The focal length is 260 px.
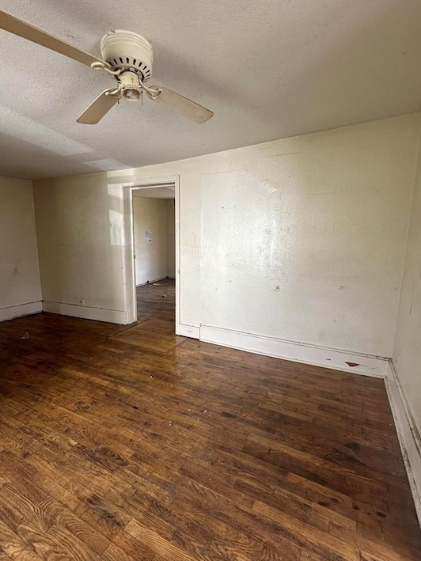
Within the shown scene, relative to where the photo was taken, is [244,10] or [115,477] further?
[115,477]

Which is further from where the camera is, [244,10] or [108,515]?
[108,515]

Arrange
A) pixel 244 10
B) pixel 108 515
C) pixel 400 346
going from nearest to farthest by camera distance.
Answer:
pixel 244 10 → pixel 108 515 → pixel 400 346

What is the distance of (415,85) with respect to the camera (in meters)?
1.69

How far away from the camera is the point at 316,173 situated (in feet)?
8.36

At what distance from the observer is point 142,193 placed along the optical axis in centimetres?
575

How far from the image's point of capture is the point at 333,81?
62.7 inches

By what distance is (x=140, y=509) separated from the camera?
1342 mm

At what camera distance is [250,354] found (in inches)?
121

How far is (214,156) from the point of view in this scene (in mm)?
3042

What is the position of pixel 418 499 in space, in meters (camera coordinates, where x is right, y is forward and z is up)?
(1.10, 1.40, -1.16)

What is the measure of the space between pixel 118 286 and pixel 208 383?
232cm

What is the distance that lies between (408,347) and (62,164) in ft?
14.4

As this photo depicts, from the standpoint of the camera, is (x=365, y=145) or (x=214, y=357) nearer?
(x=365, y=145)

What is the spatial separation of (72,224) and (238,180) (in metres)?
2.98

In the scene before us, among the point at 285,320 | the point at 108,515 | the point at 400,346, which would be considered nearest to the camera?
the point at 108,515

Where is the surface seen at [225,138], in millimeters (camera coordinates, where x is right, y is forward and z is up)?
(143, 2562, 1424)

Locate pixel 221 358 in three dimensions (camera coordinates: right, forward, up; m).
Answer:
(0.13, 2.99, -0.90)

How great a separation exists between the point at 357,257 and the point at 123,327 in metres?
3.28

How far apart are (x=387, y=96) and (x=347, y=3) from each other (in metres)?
1.06

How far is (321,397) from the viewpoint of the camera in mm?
2280

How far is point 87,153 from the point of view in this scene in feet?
9.74

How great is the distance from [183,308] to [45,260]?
2.97 m
